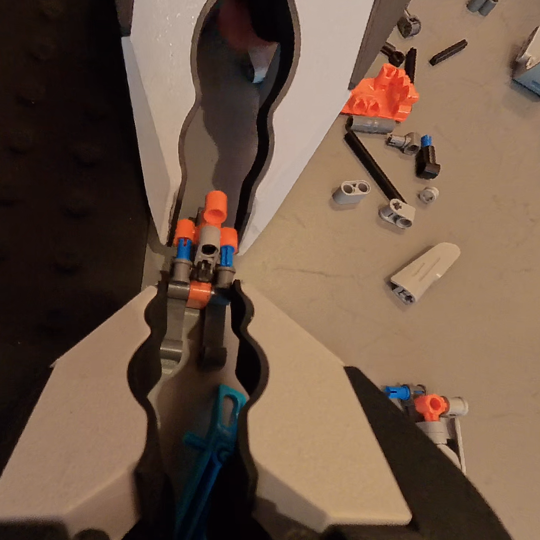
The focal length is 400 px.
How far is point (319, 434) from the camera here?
0.076m

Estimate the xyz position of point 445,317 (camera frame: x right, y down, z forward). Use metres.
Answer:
(0.077, 0.025, 0.201)

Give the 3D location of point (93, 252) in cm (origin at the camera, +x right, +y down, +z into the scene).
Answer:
(-6.2, -0.5, 13.2)

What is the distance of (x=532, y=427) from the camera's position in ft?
0.632

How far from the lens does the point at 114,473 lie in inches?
2.39

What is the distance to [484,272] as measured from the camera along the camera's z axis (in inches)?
8.70

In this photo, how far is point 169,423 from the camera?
136 millimetres

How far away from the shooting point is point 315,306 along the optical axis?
0.179m

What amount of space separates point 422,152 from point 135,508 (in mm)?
219

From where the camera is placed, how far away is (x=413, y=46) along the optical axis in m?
0.275

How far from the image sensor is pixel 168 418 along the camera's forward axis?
137mm

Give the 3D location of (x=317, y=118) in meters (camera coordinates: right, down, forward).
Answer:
(0.013, -0.047, 0.143)

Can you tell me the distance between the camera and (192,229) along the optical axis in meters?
0.145
